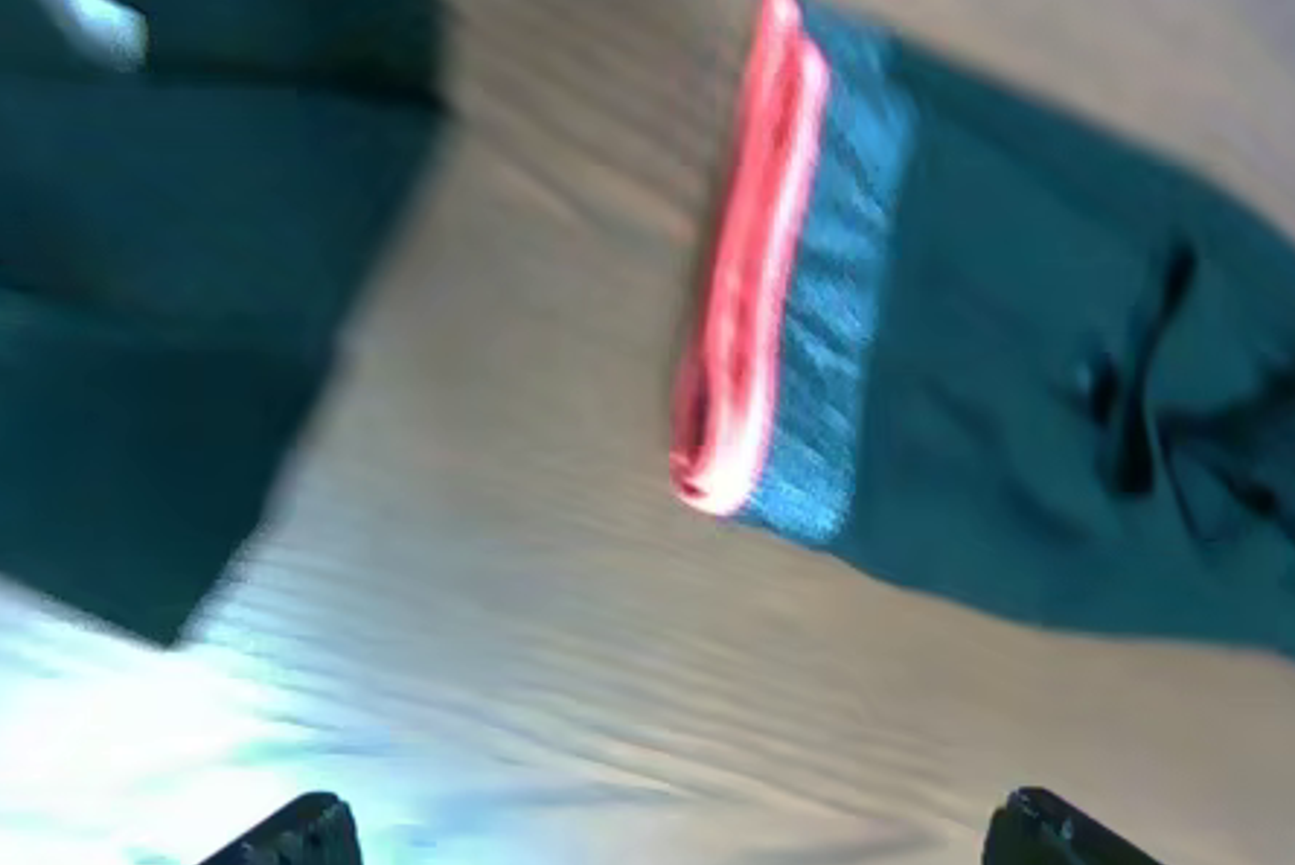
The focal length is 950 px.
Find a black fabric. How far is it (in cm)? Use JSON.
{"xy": [1171, 464], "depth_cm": 39.3}
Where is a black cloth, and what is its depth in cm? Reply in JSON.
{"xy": [65, 240], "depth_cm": 21.5}
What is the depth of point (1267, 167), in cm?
42.6
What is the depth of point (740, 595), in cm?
34.6
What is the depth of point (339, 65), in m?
0.257
